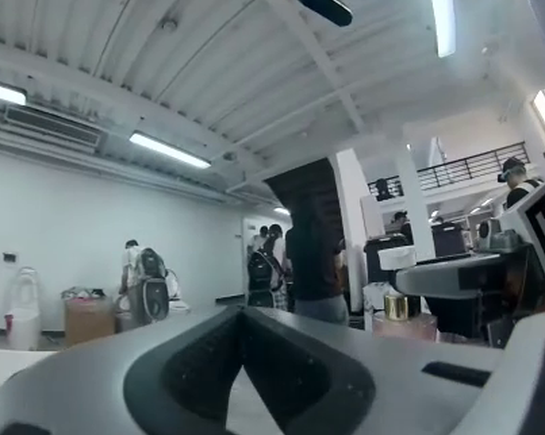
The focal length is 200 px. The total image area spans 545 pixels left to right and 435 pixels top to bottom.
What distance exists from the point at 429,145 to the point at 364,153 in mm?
2585

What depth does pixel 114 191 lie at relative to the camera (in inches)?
115.97

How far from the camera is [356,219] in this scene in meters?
3.350

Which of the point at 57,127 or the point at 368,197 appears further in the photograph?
the point at 368,197

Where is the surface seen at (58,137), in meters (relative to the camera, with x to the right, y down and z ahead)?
(-2.846, -1.083, 1.762)

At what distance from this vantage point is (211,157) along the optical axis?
3.294 m

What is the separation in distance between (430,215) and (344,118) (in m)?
6.632

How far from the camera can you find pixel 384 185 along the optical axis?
25.773 ft

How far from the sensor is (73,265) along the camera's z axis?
2.234 m

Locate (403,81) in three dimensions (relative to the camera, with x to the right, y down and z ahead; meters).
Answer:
(1.637, -1.598, 2.026)

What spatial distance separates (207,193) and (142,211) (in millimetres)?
1393

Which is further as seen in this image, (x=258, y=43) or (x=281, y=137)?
(x=281, y=137)

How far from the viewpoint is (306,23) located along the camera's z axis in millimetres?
1365

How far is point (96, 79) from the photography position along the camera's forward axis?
4.702ft

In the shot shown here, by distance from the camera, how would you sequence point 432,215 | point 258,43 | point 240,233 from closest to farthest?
1. point 258,43
2. point 240,233
3. point 432,215

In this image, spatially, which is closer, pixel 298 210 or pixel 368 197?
pixel 298 210

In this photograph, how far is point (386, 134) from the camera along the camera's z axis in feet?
8.353

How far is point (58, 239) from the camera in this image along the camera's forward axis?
2.104 m

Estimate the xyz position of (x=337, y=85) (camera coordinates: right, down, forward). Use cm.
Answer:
(71.7, -136.8, 191.0)

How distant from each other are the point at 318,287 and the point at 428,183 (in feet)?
25.994

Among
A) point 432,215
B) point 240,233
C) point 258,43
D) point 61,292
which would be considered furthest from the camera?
point 432,215

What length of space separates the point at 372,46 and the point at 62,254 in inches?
187.34

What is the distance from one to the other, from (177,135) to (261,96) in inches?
56.45
